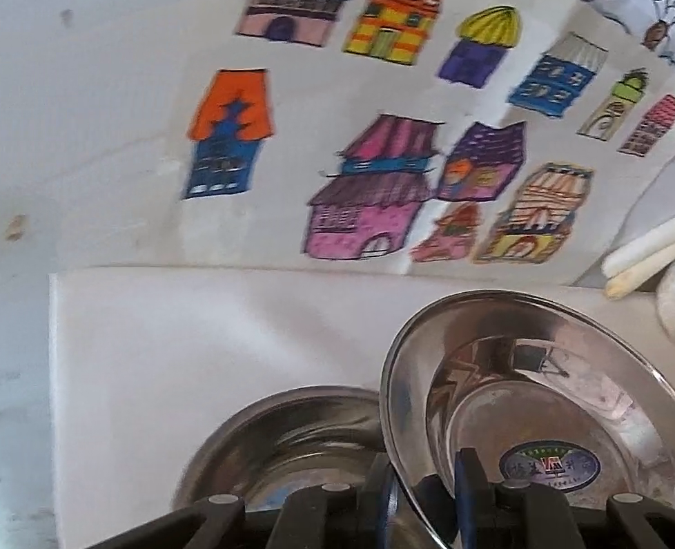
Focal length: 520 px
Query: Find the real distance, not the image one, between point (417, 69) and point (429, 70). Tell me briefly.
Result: 0.7 cm or so.
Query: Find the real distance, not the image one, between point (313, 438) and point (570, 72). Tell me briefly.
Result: 26.3 cm or so.
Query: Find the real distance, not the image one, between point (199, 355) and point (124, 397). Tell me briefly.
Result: 4.8 cm or so.
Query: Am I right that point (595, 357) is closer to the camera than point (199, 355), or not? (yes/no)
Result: Yes
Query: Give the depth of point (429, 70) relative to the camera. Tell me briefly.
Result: Roughly 26.4 cm.
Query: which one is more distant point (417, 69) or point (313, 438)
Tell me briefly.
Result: It's point (417, 69).
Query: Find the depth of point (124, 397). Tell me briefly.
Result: Looks like 23.8 cm.
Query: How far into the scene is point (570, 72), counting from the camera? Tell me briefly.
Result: About 28.6 cm from the camera.
